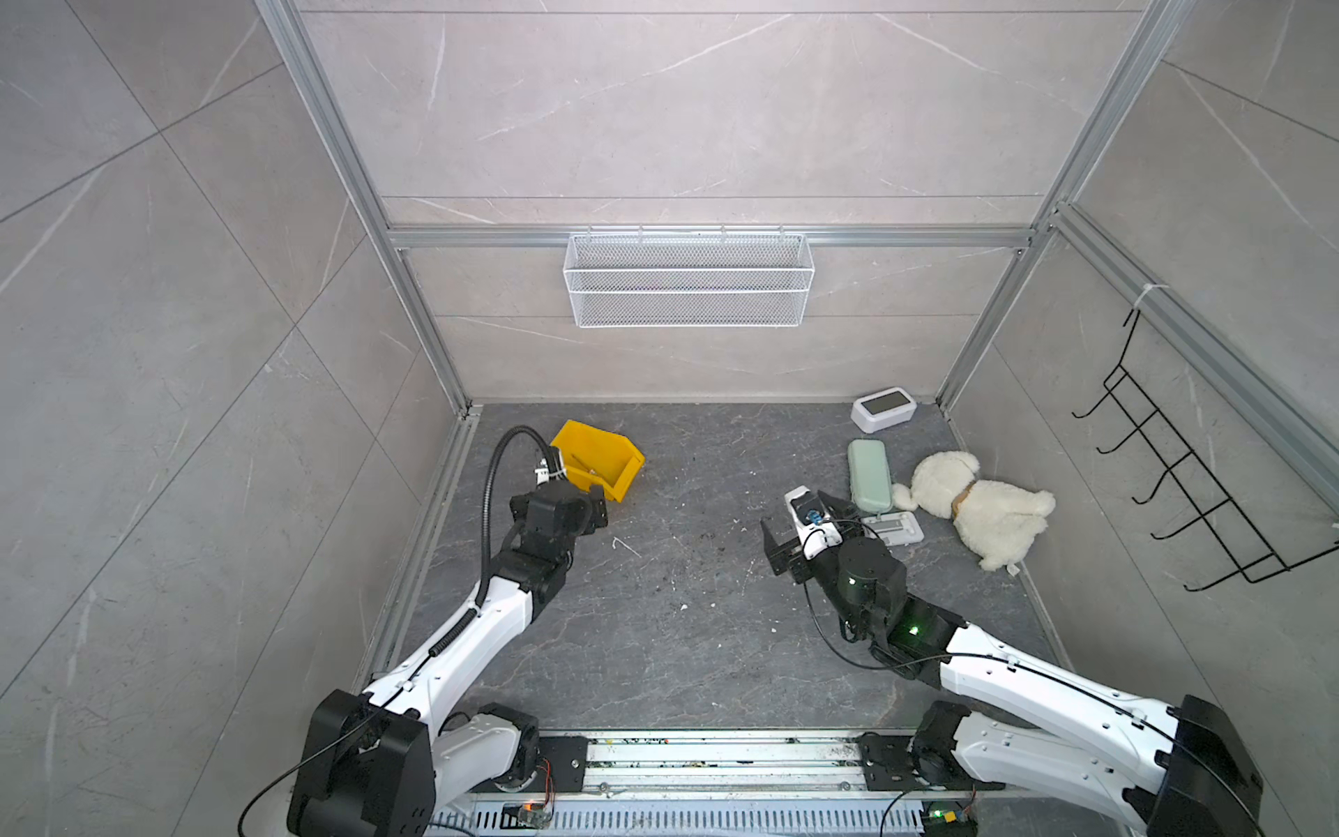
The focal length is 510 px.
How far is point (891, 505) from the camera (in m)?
1.023
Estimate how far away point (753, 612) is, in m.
0.907
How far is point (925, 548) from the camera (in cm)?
98.5
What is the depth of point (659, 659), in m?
0.850
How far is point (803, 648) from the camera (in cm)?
85.9
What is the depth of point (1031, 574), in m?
1.009
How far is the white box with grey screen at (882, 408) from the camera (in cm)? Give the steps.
Opposite edges: (850, 419), (913, 398)
Physical size ≈ 15.6 cm
Apparent size = √((913 - 850)² + (419 - 398)²) = 66 px
Distance from the camera = focal length × physical size / apparent size = 510 × 15.6 / 66 = 120.5 cm
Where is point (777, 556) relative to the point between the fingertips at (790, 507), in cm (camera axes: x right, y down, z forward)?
-3.3, 5.9, -7.3
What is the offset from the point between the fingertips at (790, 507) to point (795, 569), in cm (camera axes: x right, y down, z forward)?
-1.1, 7.4, -8.0
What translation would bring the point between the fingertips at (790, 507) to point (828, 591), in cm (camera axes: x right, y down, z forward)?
2.4, 9.4, -11.4
